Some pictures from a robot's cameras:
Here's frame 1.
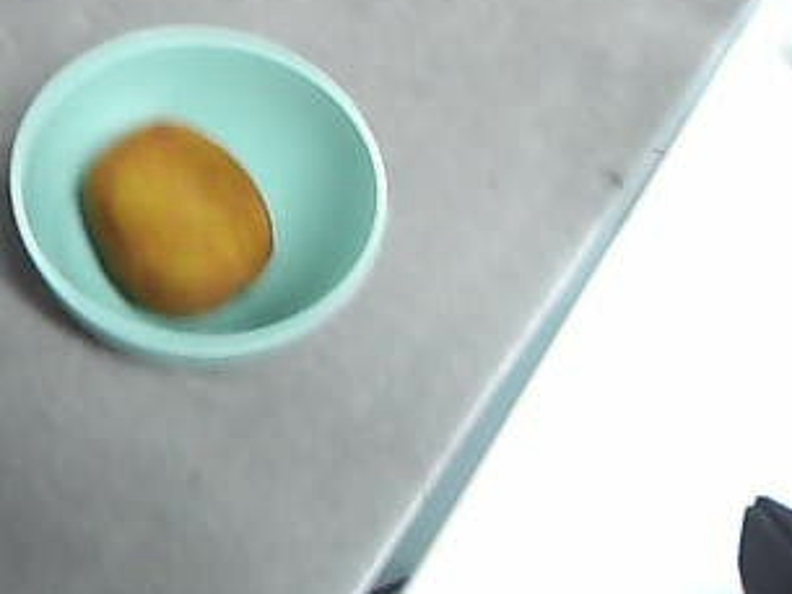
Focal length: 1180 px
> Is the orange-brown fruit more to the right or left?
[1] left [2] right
1
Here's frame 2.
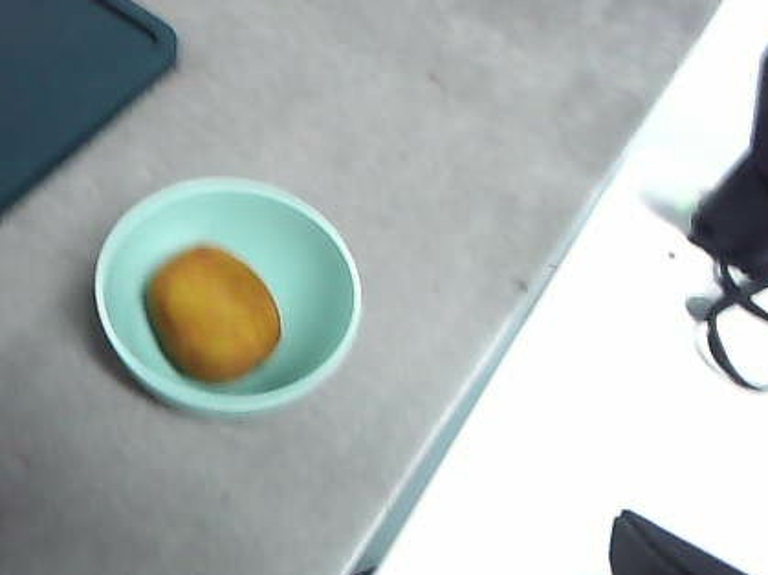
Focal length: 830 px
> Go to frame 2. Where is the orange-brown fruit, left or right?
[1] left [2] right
1
